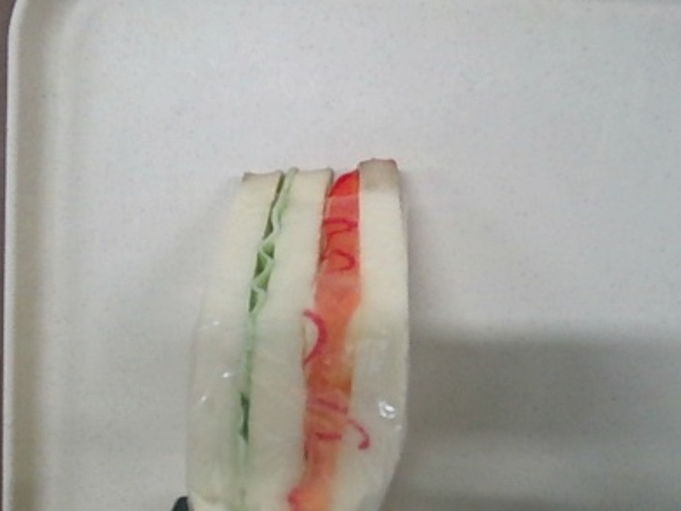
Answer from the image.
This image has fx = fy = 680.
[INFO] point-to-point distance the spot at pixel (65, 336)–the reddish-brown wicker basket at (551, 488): Not in view
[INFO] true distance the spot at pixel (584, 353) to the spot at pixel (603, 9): 100 millimeters
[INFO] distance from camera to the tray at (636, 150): 201 millimeters
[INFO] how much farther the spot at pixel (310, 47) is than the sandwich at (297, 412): 71 millimeters
